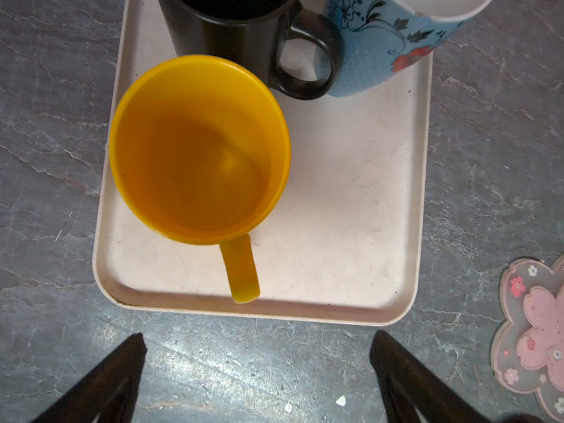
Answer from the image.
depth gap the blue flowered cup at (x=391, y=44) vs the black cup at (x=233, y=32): 1.0 inches
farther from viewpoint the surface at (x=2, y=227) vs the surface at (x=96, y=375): the surface at (x=2, y=227)
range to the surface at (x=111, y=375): 2.7 inches
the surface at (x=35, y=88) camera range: 6.8 inches
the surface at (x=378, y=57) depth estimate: 6.0 inches
